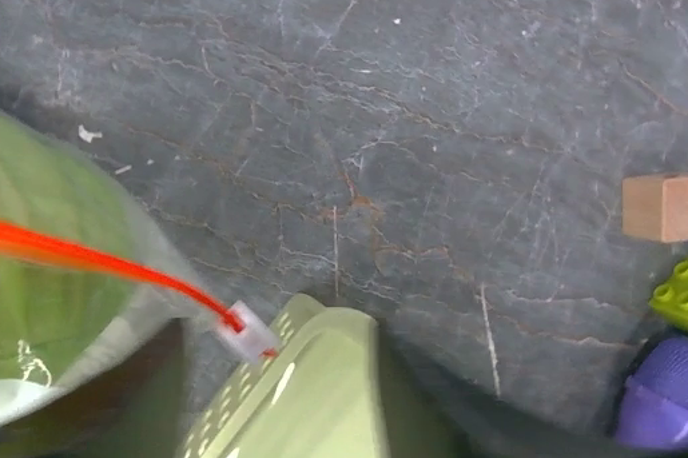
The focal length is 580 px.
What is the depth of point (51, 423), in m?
0.079
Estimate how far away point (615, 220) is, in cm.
30.3
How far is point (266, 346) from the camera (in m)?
0.291
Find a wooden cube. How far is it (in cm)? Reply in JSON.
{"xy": [669, 200], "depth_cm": 27.3}
